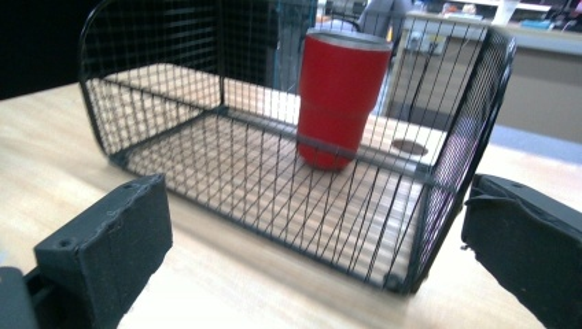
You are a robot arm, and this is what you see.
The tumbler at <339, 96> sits 28cm from the camera.
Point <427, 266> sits 18cm from the camera.
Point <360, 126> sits 31cm from the camera.
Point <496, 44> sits 21cm from the camera.
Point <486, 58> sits 24cm from the camera.
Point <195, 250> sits 23cm from the camera.
